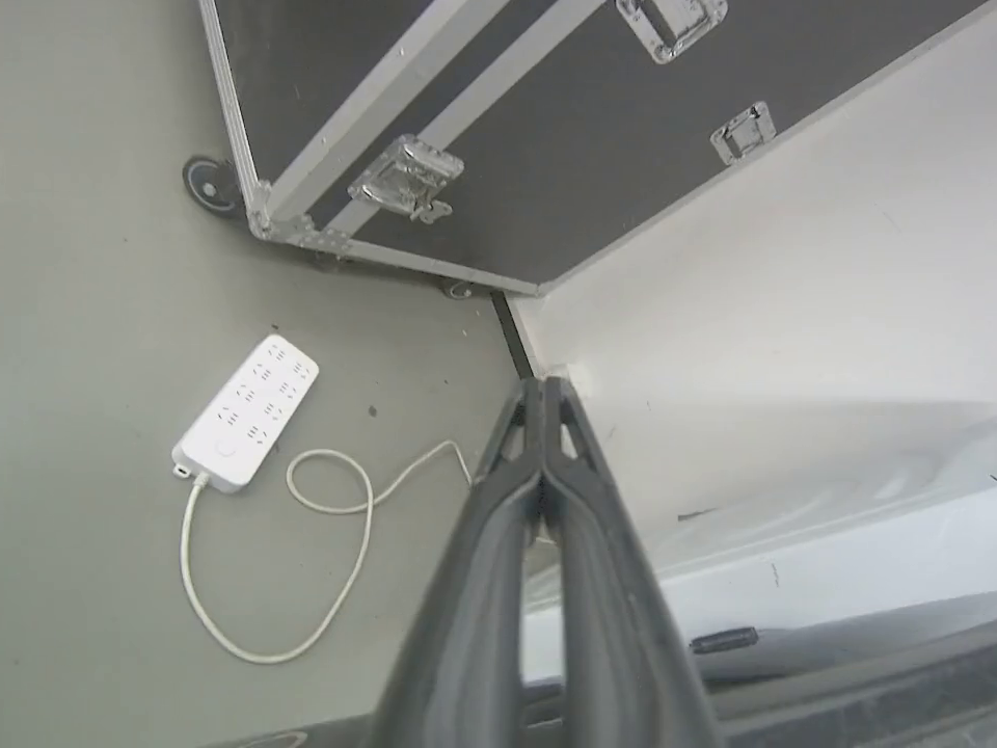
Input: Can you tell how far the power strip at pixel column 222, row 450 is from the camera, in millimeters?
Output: 649
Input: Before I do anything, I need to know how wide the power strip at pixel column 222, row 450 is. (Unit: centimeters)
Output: 9.9
